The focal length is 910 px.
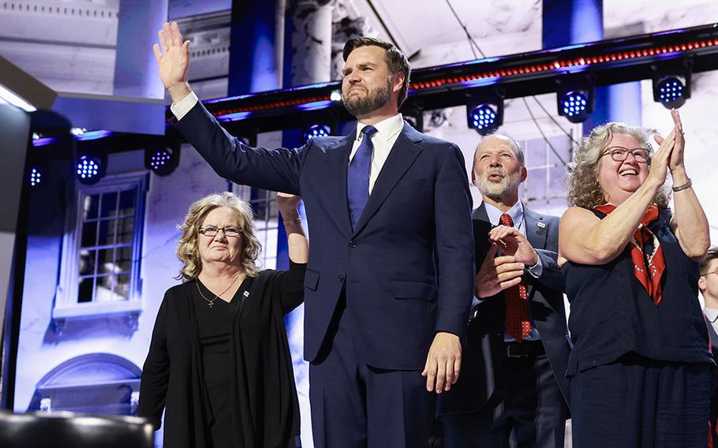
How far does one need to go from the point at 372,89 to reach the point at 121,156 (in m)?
4.53

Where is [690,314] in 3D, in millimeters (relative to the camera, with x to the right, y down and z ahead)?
(836, 228, 2295)

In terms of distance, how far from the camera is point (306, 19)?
6406 millimetres

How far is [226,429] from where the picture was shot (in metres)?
3.10

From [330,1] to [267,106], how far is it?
3.14ft

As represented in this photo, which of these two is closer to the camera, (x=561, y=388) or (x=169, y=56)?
(x=169, y=56)

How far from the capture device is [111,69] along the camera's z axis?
18.8 feet

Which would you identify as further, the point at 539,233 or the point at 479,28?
the point at 479,28

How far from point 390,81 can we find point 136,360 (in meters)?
4.37

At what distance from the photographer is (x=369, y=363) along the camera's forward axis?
2.24 metres

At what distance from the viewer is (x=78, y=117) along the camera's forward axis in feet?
19.6

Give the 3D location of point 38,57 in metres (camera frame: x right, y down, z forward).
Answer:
(-2.06, -1.07, 5.84)

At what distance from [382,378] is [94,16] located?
4323mm

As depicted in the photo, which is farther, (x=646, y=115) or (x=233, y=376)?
(x=646, y=115)

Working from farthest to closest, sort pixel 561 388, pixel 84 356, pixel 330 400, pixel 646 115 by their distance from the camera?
1. pixel 84 356
2. pixel 646 115
3. pixel 561 388
4. pixel 330 400

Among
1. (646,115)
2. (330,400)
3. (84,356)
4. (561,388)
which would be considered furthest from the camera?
(84,356)

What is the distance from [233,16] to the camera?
6559mm

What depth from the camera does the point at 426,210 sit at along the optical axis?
7.78 feet

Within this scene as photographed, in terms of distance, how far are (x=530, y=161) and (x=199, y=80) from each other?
247cm

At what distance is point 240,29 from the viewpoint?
21.4 feet

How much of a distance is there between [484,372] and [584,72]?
9.56 ft

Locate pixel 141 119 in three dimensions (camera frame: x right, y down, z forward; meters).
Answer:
(-1.42, -0.68, 5.95)

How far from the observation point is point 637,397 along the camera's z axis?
225cm
